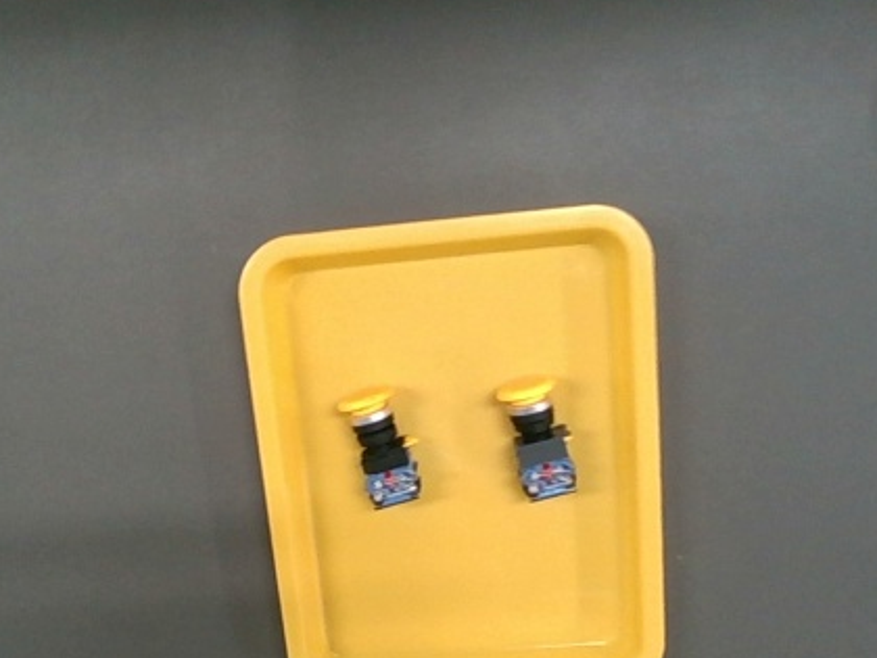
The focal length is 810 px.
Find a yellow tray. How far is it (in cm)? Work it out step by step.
Position in the image: (472, 592)
Edges: (264, 467), (658, 446)
Apparent size = √((658 - 264)² + (467 - 446)²) = 395 px
Physical size ≈ 26.2 cm
Depth = focal length × physical size / apparent size = 810 × 26.2 / 395 = 53.7 cm
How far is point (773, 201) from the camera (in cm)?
51.6
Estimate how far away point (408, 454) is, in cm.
54.8
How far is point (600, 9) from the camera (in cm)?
50.2
